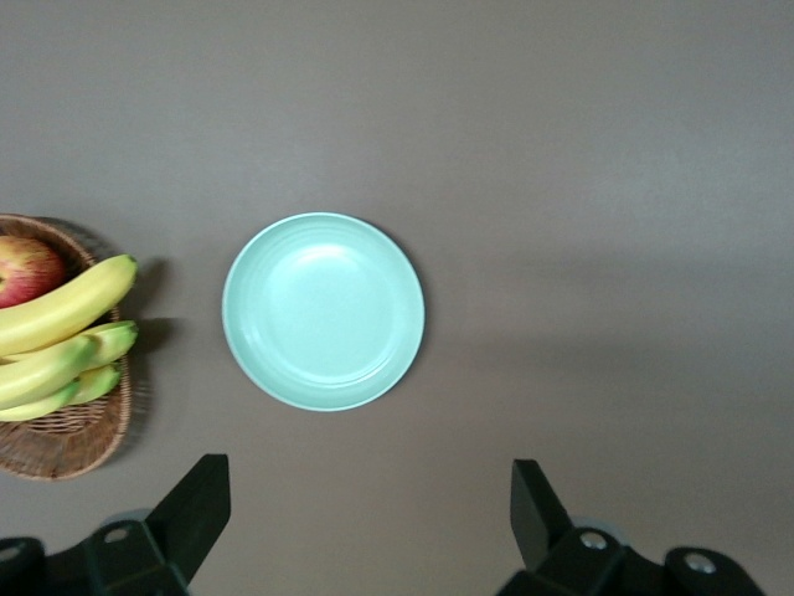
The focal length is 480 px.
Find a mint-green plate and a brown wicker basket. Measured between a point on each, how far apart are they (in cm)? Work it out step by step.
Mint-green plate: pixel (324, 304), depth ~ 49.2 cm
Brown wicker basket: pixel (62, 446), depth ~ 52.2 cm
Offset in the image plane ~ 33.2 cm
Depth offset = 52.2 - 49.2 = 3.0 cm
Total distance = sqrt(offset in the image plane**2 + depth offset**2) = sqrt(33.2**2 + 3.0**2) = 33.3 cm
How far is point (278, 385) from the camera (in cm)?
49.4
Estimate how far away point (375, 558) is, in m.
0.55
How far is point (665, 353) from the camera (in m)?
0.49
